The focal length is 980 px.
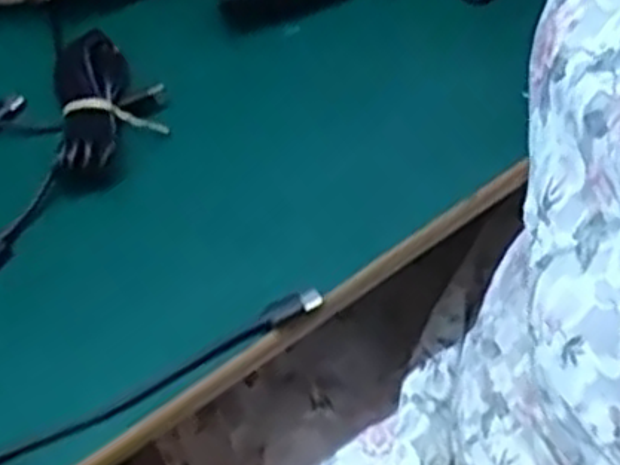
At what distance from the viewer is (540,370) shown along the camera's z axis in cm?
26.4

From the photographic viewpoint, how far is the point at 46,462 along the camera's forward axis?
37.5cm

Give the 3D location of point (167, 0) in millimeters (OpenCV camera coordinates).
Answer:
(-72, -118, 510)

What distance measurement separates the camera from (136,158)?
17.93 inches

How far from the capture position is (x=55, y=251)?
1.495 feet

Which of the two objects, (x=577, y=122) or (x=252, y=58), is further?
(x=252, y=58)

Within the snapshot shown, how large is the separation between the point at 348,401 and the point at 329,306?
0.129m

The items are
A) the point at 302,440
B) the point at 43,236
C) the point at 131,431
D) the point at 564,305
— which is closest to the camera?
the point at 564,305

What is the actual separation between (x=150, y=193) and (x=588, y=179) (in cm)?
25.5

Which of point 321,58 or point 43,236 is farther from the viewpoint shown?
point 321,58

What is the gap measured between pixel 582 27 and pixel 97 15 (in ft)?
0.911

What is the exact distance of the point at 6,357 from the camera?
47.3 cm

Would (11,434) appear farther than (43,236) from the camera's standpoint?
Yes

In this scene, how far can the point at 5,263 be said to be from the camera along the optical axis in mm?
436

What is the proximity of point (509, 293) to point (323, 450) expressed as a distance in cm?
13.6

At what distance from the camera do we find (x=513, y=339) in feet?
1.326

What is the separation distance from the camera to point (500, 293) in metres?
0.435

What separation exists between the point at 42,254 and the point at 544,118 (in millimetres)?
248

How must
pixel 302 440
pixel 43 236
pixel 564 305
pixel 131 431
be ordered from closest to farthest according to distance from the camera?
pixel 564 305, pixel 131 431, pixel 43 236, pixel 302 440

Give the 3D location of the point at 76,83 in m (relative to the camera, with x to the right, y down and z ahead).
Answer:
(-0.108, -0.069, 0.467)

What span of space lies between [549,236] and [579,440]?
0.061 m

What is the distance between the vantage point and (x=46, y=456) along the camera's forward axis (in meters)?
0.377

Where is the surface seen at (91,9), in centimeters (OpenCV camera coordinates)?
(-10.8, -11.1, 50.3)
